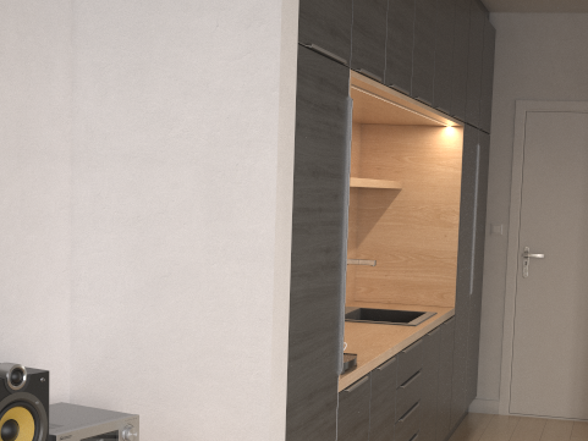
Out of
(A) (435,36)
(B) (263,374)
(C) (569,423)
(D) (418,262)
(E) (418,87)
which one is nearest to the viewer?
(B) (263,374)

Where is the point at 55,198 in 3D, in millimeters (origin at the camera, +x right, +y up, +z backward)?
(-646, 56, -3019)

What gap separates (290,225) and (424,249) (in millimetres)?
3232

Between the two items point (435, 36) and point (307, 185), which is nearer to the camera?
point (307, 185)

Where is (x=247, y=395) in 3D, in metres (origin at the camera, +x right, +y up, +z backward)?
(-0.13, -0.48, -2.96)

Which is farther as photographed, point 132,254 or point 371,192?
point 371,192

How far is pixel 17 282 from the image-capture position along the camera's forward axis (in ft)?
9.34

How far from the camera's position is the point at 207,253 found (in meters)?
2.99

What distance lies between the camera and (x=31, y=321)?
2.91 metres

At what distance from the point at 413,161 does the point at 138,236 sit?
3.37 meters

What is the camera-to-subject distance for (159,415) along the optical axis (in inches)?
120

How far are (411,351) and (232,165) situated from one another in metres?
2.21

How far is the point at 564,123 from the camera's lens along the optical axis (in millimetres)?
7140

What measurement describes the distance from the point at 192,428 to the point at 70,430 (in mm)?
558

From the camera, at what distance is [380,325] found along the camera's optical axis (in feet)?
17.1

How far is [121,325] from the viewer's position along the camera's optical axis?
10.1 feet

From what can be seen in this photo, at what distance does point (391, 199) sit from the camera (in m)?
6.25

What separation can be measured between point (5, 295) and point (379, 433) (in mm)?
1998

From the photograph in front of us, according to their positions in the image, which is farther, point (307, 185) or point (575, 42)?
point (575, 42)

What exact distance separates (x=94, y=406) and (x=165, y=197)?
63 cm

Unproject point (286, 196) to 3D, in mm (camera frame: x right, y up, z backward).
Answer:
(-19, 66, -3013)

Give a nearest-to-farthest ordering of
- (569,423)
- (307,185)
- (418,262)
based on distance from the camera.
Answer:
(307,185), (418,262), (569,423)

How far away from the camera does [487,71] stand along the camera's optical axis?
22.8ft
